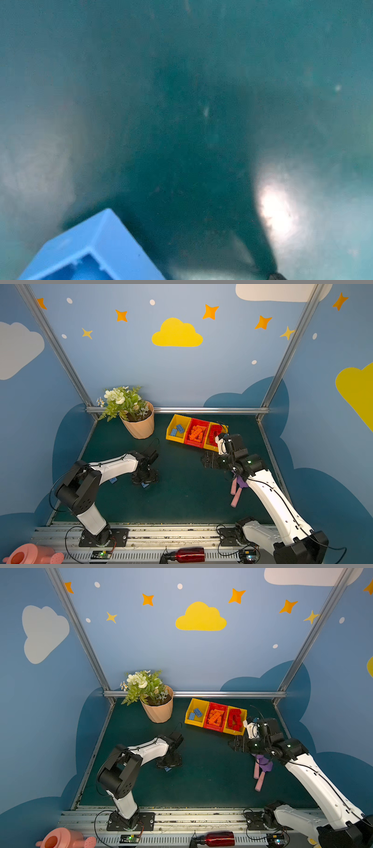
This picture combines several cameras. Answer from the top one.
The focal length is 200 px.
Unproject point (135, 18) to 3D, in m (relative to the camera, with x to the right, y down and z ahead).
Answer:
(-0.015, -0.031, 0.061)

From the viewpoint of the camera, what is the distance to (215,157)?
0.074 m

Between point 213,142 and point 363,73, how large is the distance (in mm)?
50

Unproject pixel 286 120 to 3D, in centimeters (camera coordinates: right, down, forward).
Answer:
(3.4, -0.6, 7.2)

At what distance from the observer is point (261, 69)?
0.067m

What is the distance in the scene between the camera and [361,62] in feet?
0.228

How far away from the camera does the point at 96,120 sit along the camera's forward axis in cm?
6.7

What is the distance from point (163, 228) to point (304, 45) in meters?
0.076

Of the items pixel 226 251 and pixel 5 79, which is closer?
pixel 5 79

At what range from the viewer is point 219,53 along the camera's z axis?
0.215 ft

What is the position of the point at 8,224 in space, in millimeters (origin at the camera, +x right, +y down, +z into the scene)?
(-74, 32, 75)

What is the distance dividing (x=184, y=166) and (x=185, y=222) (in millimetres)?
23

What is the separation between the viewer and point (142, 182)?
2.92 inches

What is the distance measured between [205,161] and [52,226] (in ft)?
0.220

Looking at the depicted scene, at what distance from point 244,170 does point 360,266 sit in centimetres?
7.6

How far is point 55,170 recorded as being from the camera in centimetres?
7.1

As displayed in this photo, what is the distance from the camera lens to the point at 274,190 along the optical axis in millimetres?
79

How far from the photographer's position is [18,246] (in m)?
0.077

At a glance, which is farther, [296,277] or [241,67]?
[296,277]

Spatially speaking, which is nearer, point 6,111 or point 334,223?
point 6,111
